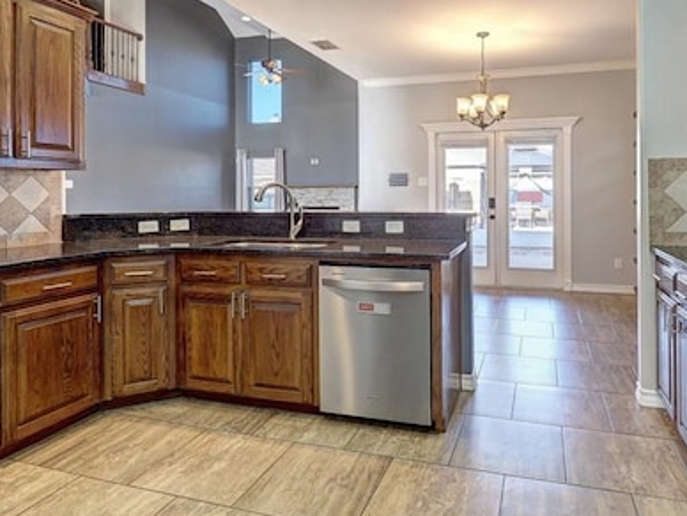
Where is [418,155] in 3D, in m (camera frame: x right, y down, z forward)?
(1.09, -1.47, 6.61)

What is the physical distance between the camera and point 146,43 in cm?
764

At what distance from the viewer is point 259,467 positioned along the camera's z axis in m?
2.40

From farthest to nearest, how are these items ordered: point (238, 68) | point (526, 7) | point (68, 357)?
point (238, 68), point (526, 7), point (68, 357)

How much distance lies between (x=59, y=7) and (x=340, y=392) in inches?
107

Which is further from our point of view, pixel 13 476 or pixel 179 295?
pixel 179 295

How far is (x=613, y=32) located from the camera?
4.26 m

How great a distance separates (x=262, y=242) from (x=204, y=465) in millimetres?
1434

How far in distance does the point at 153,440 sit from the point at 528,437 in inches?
75.1

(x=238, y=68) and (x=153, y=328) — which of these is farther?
(x=238, y=68)

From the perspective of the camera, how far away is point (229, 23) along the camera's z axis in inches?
360

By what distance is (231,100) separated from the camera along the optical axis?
31.0 feet

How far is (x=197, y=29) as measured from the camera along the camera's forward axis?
28.1ft

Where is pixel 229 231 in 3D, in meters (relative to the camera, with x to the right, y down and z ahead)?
(-0.80, -0.22, 3.62)

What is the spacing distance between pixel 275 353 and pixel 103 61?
612 centimetres

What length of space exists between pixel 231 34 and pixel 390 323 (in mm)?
8746

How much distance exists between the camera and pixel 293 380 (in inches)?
112

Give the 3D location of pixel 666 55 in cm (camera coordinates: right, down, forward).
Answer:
(187, -116, 246)

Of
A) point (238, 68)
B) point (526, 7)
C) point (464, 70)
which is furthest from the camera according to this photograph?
point (238, 68)

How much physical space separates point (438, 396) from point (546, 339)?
1914mm

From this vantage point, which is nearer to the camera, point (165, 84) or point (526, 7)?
point (526, 7)

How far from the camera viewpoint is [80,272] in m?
2.79

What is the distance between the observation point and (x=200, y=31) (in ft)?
28.4
